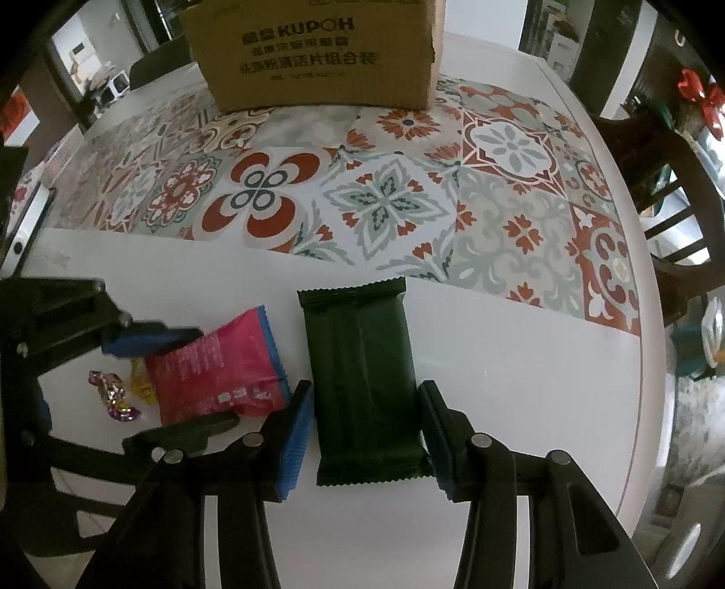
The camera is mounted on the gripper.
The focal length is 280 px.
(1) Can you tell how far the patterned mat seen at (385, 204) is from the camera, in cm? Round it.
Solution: 16 cm
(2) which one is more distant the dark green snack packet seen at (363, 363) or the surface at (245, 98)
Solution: the surface at (245, 98)
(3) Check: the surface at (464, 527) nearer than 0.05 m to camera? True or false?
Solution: false
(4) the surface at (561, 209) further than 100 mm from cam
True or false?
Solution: true
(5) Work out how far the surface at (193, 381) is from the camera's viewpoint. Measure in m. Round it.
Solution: 0.12 m
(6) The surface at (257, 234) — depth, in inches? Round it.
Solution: 6 in
